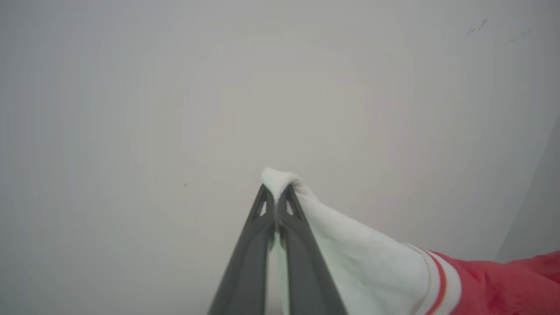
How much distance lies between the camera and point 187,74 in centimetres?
38.7

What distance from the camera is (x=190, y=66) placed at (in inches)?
15.17
